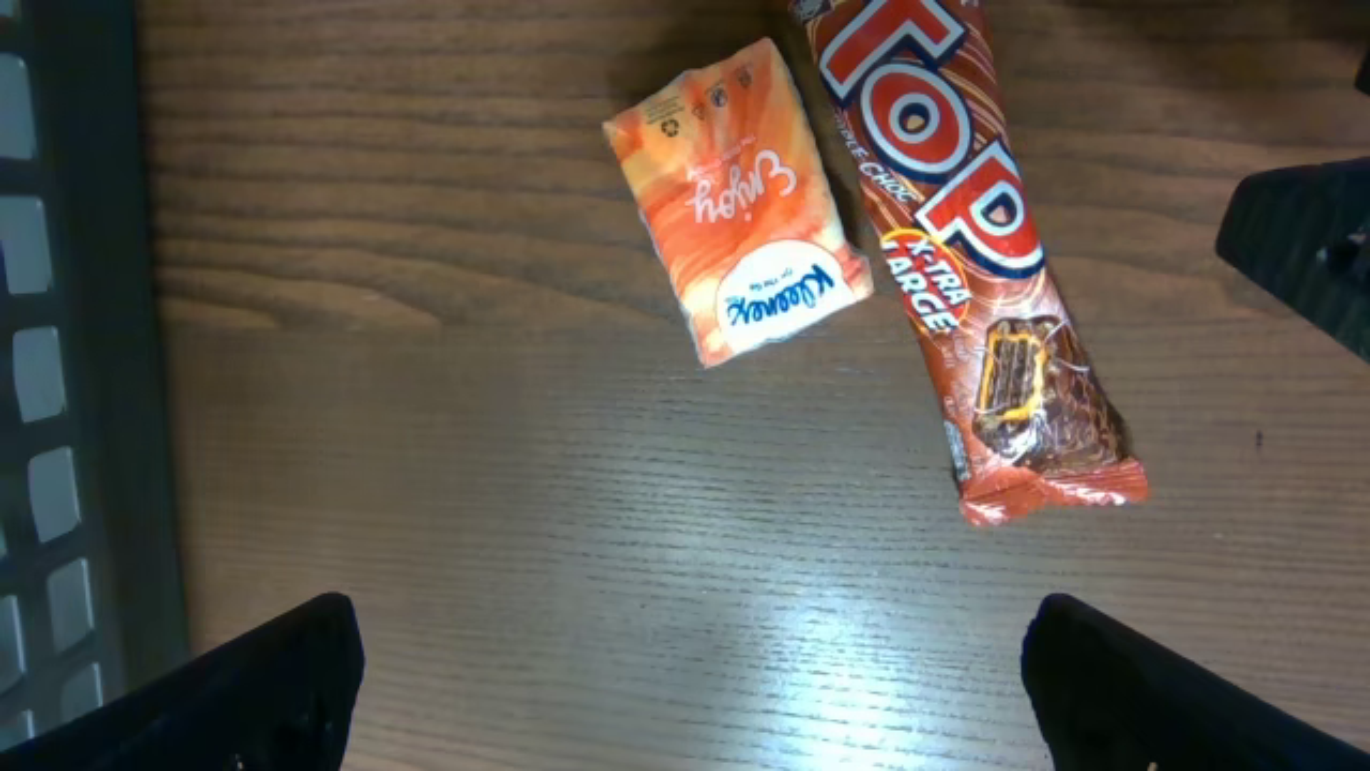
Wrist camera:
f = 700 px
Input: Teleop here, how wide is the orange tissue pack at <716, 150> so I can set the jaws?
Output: 4.7 centimeters.
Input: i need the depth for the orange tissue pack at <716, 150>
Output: 18.6 centimeters.
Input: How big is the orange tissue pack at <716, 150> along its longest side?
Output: 7.5 centimeters.
